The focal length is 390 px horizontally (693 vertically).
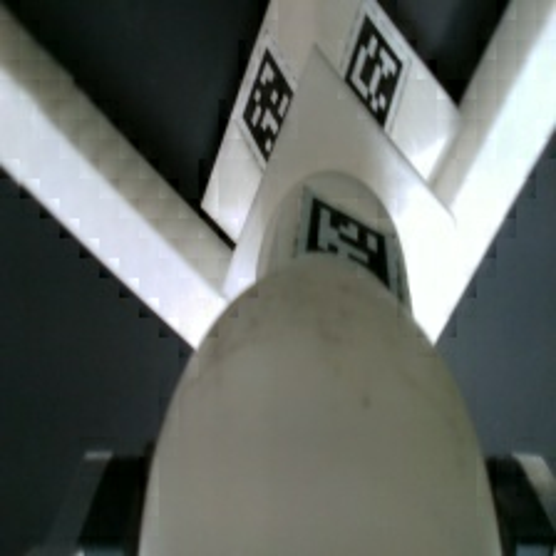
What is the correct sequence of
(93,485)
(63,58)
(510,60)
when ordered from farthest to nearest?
(63,58), (510,60), (93,485)

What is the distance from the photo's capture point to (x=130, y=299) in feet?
0.684

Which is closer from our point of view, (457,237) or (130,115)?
(457,237)

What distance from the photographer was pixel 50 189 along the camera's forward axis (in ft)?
0.536

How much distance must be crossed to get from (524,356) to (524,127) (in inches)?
3.55

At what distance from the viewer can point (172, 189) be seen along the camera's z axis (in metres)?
0.177

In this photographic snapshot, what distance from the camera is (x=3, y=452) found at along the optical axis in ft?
0.778

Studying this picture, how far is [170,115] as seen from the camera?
0.602 feet

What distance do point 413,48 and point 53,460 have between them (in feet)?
0.779

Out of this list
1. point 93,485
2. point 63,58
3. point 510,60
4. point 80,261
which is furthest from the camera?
point 80,261

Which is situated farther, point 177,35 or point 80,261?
point 80,261

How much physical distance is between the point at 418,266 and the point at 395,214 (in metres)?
0.013

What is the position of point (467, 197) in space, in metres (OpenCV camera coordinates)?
(0.074, -0.017, 0.157)

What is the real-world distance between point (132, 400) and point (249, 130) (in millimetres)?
117

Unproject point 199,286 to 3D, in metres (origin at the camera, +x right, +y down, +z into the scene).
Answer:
(-0.036, 0.003, 0.170)

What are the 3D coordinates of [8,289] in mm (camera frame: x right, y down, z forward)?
(-146, 5, 209)

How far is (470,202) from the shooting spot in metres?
0.157

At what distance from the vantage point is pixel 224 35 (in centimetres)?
17.4

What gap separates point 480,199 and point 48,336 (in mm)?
218

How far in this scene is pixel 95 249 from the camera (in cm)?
16.9

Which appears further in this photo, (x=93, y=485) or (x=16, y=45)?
(x=16, y=45)

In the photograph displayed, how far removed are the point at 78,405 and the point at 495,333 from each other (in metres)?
0.231

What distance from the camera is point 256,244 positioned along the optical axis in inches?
5.12
